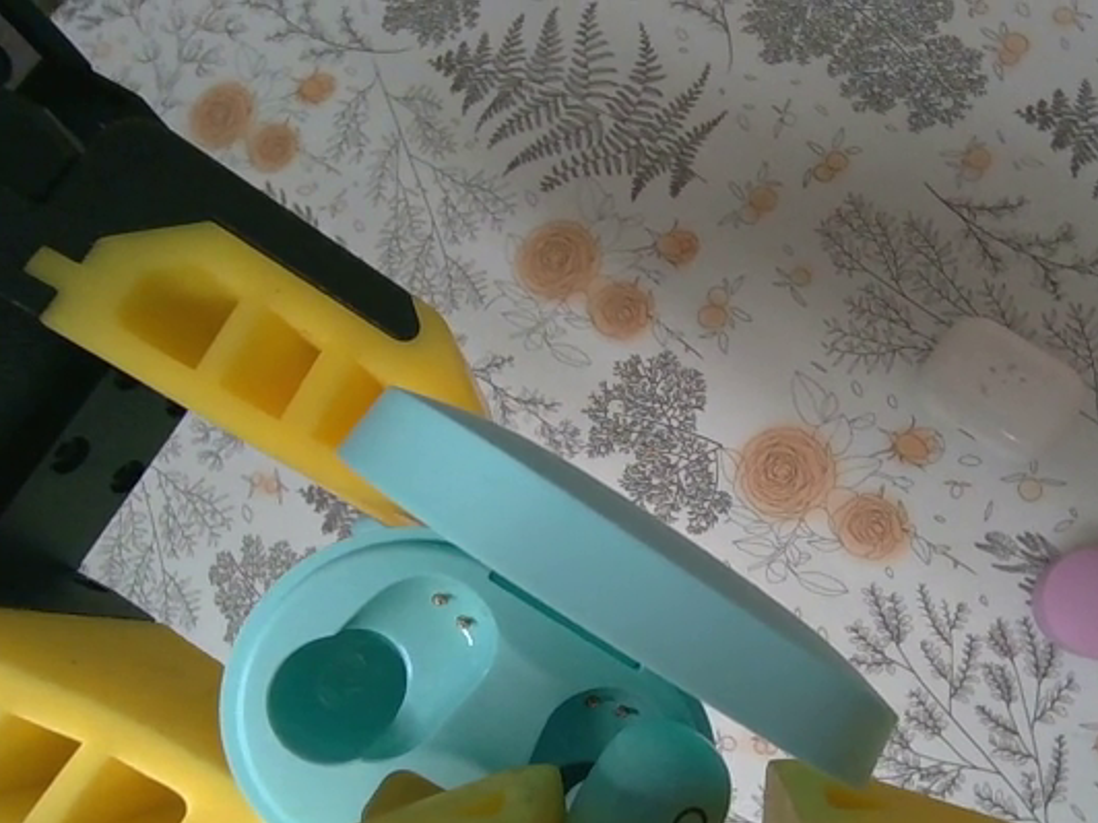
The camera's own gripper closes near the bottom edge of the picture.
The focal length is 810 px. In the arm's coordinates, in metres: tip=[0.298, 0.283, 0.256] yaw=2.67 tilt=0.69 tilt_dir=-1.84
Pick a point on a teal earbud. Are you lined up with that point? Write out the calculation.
Teal earbud: at (651, 803)
Going straight down, the gripper lands at: (662, 799)
Error right in the image ≈ 0.000 m
Error up in the image ≈ 0.001 m
Image right, in the arm's axes = (cos(yaw), sin(yaw)) = (cos(2.67), sin(2.67)) = (-0.891, 0.454)
Image up, in the arm's axes = (-sin(yaw), cos(yaw)) = (-0.454, -0.891)
Move = error right · image right + error up · image up = 0.000 · (-0.891, 0.454) + 0.001 · (-0.454, -0.891) = (0.000, -0.001) m
Goal = tip + move = (0.298, 0.283) + (0.000, -0.001) = (0.298, 0.282) m
Length of the move = √(0.000² + (-0.001)²) = 0.001 m
Lined up (within 0.02 m)? 0.001 < 0.02, so yes
